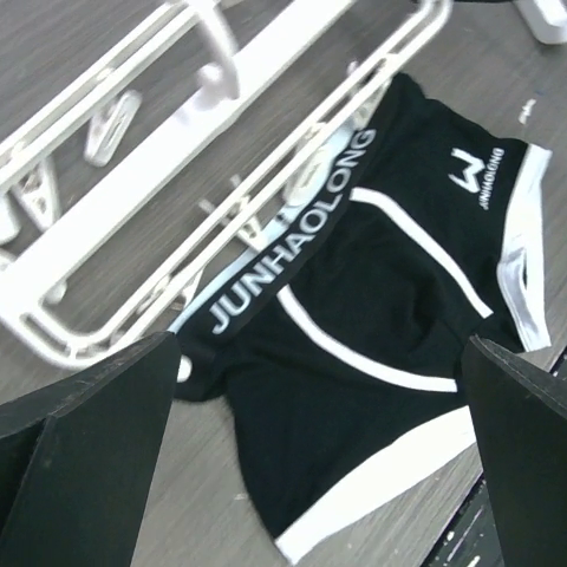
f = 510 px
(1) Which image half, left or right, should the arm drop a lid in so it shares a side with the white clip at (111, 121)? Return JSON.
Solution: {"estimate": "left"}
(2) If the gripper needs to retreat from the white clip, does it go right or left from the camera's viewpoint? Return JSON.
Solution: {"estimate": "right"}
